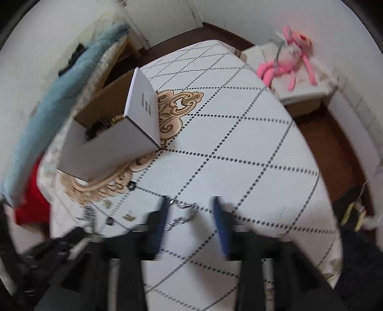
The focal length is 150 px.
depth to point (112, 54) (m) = 0.857
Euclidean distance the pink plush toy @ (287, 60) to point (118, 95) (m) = 0.664
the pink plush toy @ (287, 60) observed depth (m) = 0.416
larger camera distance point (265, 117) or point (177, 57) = point (177, 57)
